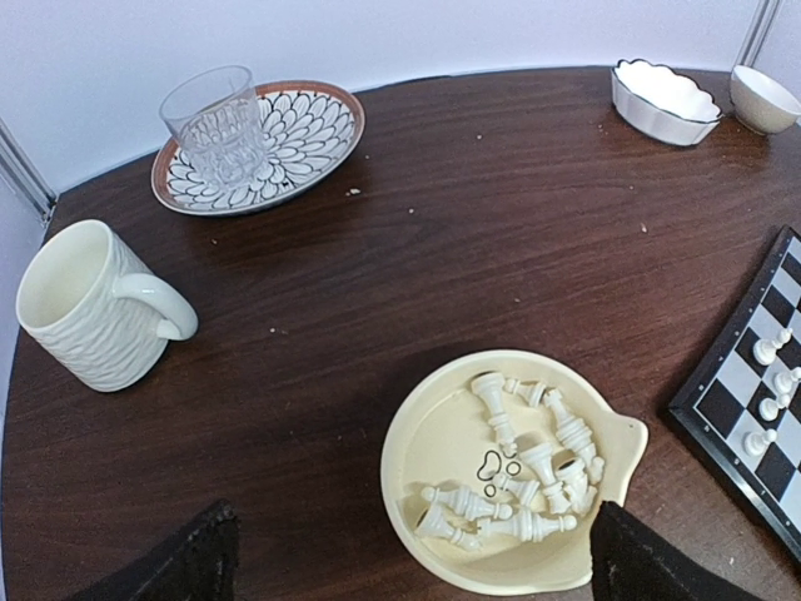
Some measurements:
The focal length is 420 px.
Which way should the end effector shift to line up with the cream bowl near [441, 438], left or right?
Right.
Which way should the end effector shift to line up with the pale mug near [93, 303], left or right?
Left.
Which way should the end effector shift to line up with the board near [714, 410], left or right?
Right.
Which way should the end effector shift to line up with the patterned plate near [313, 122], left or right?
Left.
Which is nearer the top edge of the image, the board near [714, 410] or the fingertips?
The board near [714, 410].
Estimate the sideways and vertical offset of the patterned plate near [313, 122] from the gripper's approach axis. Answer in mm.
Left 105 millimeters and up 102 millimeters.
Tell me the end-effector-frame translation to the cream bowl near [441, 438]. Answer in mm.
Right 14 millimeters, down 71 millimeters and forward 116 millimeters.
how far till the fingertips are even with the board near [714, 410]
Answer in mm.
113 millimeters.
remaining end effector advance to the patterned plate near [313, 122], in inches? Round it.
15 inches.
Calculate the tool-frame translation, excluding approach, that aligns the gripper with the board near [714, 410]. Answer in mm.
Right 193 millimeters and down 61 millimeters.
